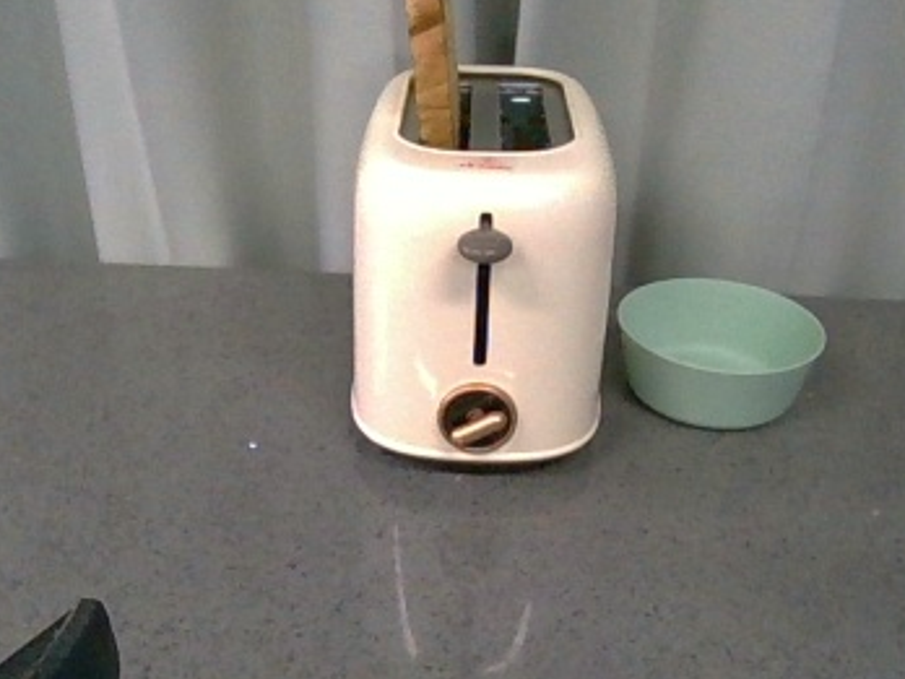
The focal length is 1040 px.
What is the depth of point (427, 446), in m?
0.53
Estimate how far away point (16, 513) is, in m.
0.52
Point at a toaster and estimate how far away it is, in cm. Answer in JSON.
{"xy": [485, 240], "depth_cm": 45.7}
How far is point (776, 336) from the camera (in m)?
0.64
